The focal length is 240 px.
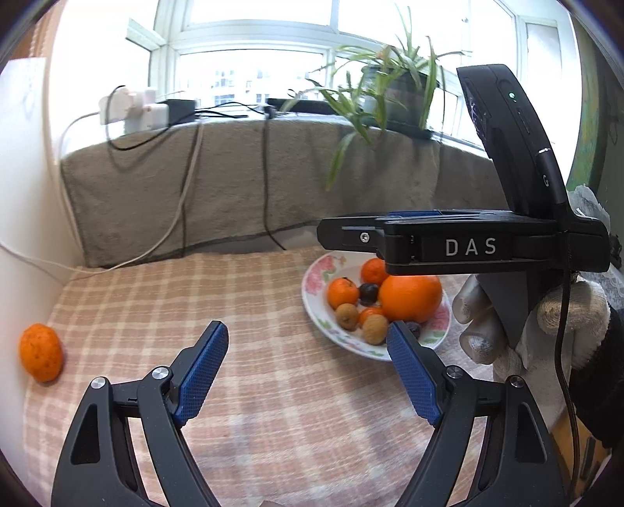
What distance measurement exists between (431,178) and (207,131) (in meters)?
0.364

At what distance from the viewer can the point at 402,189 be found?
1.225ft

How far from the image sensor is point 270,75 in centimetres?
83.2

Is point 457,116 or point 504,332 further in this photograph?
point 457,116

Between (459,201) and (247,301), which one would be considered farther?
(459,201)

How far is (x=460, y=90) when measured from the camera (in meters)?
0.952

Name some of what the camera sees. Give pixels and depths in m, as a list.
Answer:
- floral white plate (316, 308): 0.244 m

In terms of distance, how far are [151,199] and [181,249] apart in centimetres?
9.3

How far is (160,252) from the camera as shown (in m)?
0.338

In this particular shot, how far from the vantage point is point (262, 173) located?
319mm

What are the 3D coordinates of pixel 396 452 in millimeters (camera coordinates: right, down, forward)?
(75, 163, 143)

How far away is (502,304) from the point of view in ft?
0.329

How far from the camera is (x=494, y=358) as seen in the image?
10.1 centimetres

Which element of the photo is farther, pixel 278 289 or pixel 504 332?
pixel 278 289

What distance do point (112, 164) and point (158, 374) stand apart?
1.072 feet

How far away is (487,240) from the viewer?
0.065 meters

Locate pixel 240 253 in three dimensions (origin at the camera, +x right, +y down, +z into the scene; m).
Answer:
(-0.107, -0.009, 0.373)

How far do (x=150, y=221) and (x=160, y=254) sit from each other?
0.060m
